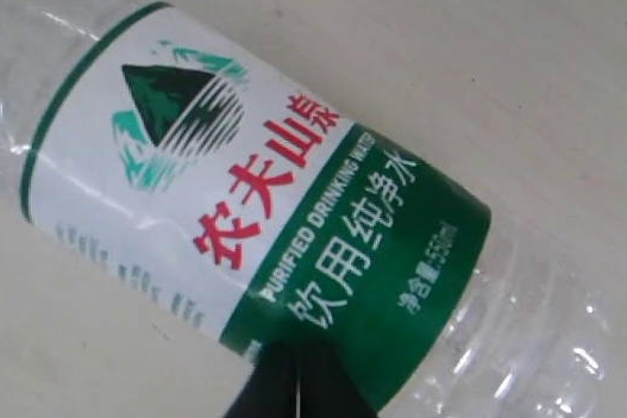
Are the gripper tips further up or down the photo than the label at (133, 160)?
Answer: down
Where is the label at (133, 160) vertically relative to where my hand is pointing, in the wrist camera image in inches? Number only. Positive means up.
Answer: 1.6
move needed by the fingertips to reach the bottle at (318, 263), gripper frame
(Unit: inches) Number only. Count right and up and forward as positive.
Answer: [0.1, 1.0, 0.2]
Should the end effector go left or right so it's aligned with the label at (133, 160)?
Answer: left
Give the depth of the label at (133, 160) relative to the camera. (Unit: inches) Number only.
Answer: 5.0
